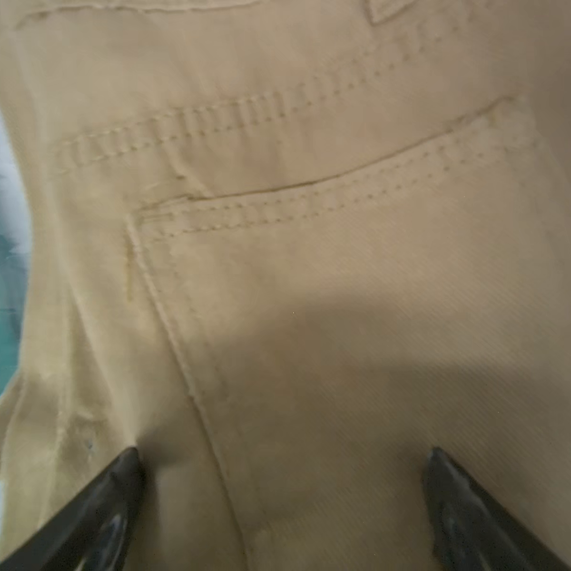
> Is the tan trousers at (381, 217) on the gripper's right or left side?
Right
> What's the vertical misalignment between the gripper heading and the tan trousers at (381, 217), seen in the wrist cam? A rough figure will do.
Up 62 millimeters
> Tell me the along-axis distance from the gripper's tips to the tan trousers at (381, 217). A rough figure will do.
31 millimeters
